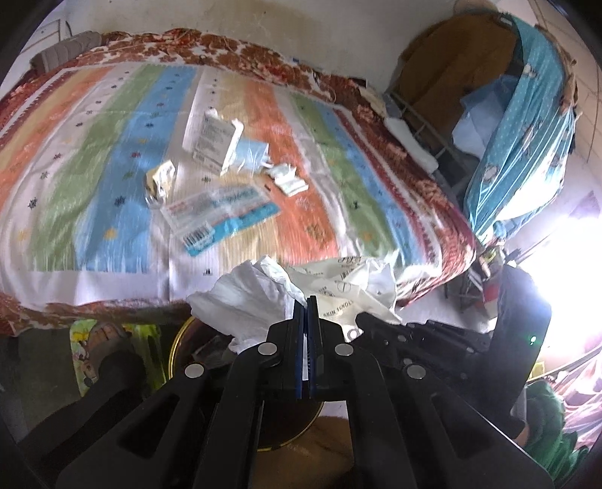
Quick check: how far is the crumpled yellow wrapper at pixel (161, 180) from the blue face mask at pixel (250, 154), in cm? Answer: ~19.6 centimetres.
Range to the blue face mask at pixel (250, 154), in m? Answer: ~0.442 metres.
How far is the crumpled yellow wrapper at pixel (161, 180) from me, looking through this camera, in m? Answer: ~0.305 metres.
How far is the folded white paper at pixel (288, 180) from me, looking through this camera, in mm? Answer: ~472 millimetres.
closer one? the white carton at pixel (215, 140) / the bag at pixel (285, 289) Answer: The bag.
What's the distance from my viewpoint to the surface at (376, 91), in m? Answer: ~1.212 metres.
